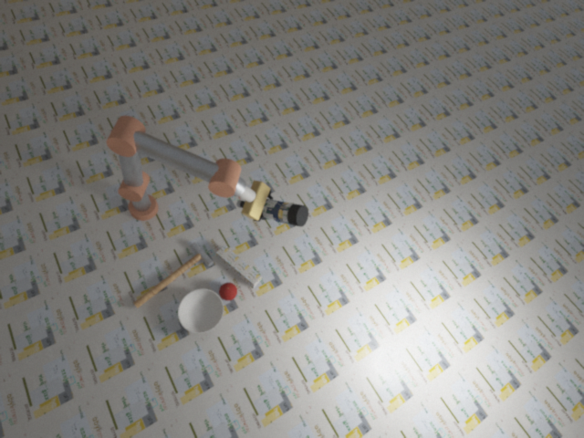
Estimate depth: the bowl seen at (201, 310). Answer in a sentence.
From the lens, the bowl seen at (201, 310) is about 1.31 m away.
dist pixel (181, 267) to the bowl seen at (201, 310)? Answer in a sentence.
distance from pixel (181, 267) to the bowl seen at (201, 310) is roughly 0.18 m
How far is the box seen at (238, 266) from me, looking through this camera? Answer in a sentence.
The box seen at (238, 266) appears at a camera distance of 1.37 m.
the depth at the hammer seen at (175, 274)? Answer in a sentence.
The depth of the hammer seen at (175, 274) is 1.34 m.
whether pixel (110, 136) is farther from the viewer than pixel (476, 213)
no
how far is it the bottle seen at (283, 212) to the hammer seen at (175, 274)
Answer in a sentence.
The actual distance between the bottle seen at (283, 212) and the hammer seen at (175, 274) is close to 0.47 m.
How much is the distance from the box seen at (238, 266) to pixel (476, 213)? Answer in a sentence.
A straight line from the box seen at (238, 266) to pixel (476, 213) would be 1.14 m long.
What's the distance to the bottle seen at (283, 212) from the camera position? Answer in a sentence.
The distance from the camera to the bottle seen at (283, 212) is 1.26 m.
